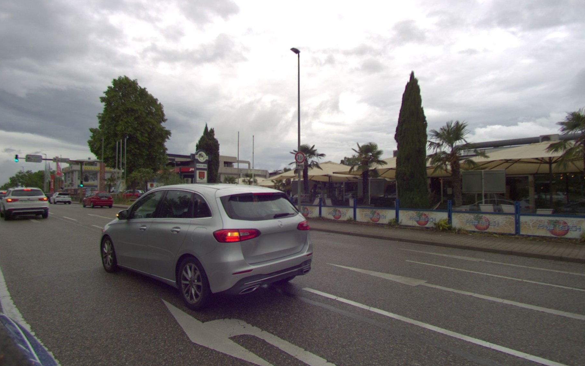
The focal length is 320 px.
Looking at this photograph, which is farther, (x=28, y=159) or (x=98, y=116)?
(x=98, y=116)

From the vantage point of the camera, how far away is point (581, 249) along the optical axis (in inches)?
345

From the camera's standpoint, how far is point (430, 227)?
12.5 meters

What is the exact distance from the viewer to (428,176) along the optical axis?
1457cm

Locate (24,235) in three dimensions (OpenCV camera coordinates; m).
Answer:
(-9.16, 1.73, 10.67)

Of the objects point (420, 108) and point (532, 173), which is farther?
point (532, 173)

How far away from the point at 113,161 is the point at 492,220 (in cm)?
4708

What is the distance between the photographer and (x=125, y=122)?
4480 centimetres

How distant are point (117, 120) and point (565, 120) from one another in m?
48.9

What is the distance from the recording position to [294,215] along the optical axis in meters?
4.51

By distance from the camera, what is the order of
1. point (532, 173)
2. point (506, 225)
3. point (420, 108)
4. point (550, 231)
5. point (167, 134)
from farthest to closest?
1. point (167, 134)
2. point (532, 173)
3. point (420, 108)
4. point (506, 225)
5. point (550, 231)

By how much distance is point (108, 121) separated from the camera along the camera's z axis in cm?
4544

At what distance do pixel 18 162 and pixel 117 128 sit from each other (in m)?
11.7

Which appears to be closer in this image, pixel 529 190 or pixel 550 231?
pixel 550 231

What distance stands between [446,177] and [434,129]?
35.8 feet

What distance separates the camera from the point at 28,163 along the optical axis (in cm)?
3852

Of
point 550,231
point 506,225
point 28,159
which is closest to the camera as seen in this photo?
point 550,231

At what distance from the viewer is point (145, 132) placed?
4717cm

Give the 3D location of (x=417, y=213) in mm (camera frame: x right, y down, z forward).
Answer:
(4887, 1143, 12828)

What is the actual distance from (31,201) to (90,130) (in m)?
38.3

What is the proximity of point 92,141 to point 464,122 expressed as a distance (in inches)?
1996

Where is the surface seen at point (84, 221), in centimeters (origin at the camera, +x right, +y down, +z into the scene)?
(-1008, 181, 1529)

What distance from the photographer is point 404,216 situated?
518 inches
